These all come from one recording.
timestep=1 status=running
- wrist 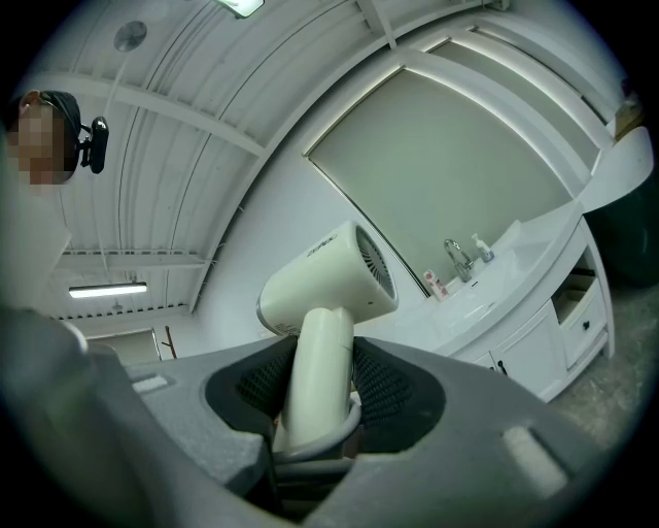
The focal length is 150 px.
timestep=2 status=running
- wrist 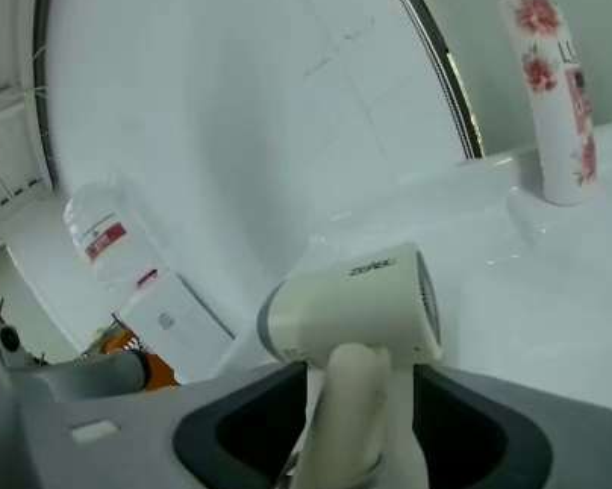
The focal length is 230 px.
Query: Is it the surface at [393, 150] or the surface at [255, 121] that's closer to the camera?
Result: the surface at [393, 150]
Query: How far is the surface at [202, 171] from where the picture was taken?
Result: 50.3 centimetres
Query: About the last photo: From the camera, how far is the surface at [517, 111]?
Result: 23.1 centimetres
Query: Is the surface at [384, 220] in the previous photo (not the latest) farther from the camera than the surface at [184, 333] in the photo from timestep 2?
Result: yes
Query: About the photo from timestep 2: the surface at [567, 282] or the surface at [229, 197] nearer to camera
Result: the surface at [567, 282]
